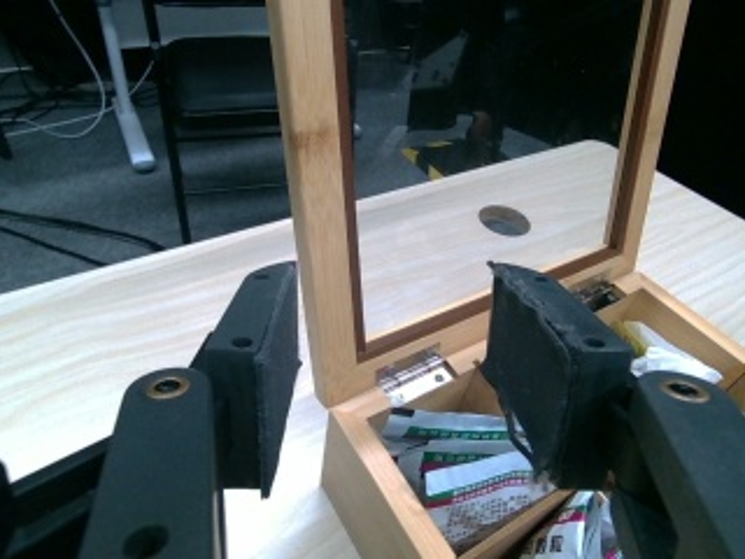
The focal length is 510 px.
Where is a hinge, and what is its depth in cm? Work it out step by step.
Position in the image: (417, 373)
Opposite edges: (406, 358), (423, 392)
Size in pixels = sqrt((423 - 406)**2 + (392 - 358)**2) = 38 px
Physical size ~ 1.8 cm
Distance from the camera = focal length * physical size / size in pixels = 510 * 1.8 / 38 = 24.2 cm
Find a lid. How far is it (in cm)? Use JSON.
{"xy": [396, 250], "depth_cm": 22.9}
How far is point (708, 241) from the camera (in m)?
0.49
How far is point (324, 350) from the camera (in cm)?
21.8
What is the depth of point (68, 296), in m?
0.36
